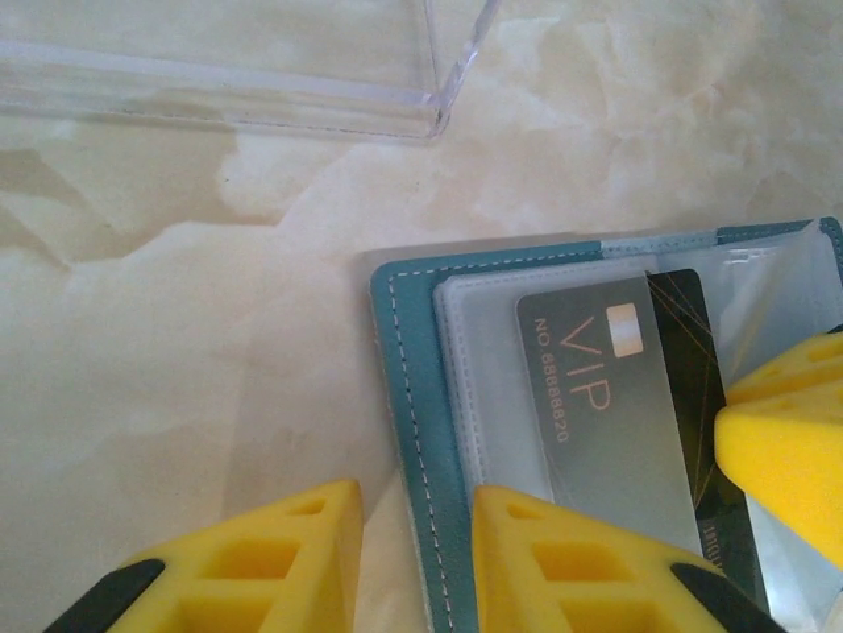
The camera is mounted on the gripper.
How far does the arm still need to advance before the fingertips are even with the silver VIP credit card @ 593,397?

~1.9 cm

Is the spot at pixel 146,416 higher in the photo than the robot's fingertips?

yes

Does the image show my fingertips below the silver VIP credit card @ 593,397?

yes

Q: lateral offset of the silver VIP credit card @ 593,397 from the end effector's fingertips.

3.6 cm to the right

